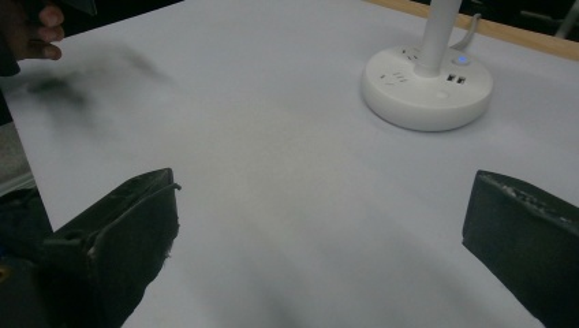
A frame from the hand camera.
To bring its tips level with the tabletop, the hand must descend 10.0 centimetres.
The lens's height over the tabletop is 18.8 centimetres.
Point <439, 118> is 1.9 centimetres above the tabletop.
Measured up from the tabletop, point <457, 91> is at 3.0 centimetres.
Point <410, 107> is 2.6 centimetres above the tabletop.
